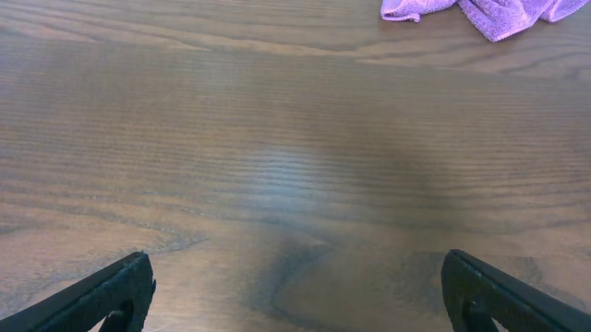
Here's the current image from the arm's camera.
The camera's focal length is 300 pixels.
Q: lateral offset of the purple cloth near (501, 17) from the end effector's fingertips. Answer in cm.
right by 21.6
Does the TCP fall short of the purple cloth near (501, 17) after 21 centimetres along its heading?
yes
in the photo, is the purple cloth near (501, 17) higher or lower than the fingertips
higher
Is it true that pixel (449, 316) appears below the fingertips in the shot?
yes
